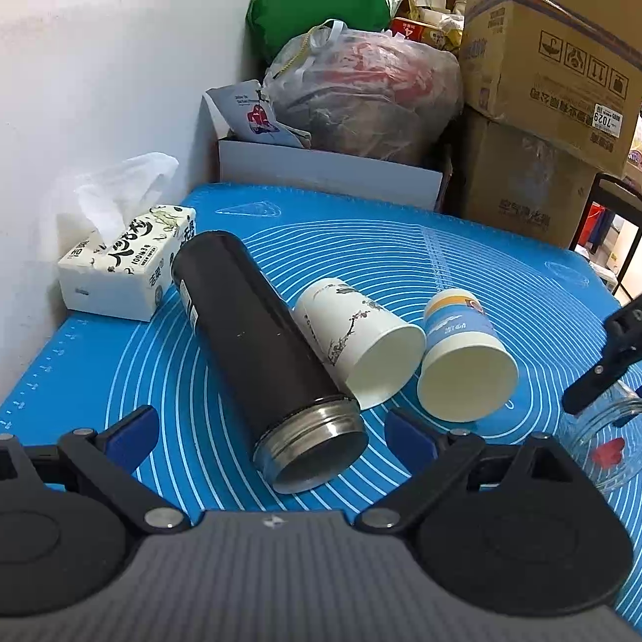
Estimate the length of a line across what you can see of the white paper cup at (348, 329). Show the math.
True span ≈ 9.9 cm
Edge pixels: (304, 290), (407, 382)
Apparent span = √((407 - 304)² + (382 - 290)²) = 138 px
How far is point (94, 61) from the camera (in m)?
0.257
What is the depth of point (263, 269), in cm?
37.7
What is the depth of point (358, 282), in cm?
36.8
